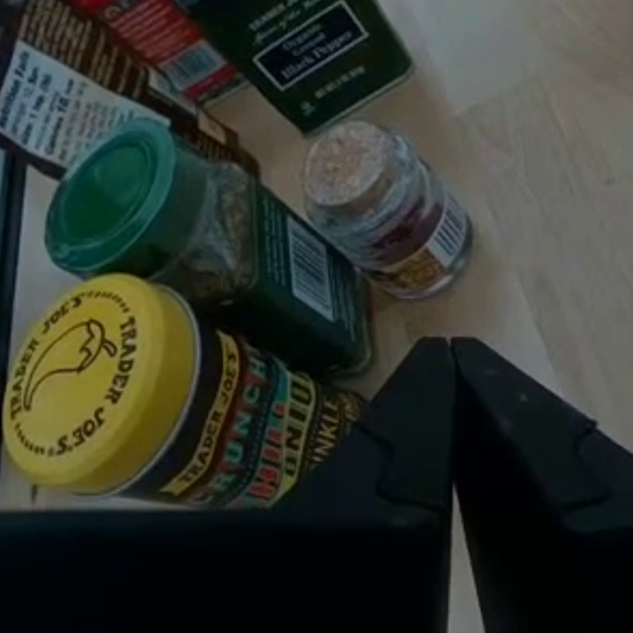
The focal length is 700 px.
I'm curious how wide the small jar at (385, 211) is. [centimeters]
Something like 3.9cm.
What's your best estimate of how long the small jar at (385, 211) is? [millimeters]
Around 69mm, longest side.
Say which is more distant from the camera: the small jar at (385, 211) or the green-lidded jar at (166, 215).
The small jar is deeper.
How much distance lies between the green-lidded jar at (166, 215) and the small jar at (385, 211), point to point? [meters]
Around 0.070m, point to point.
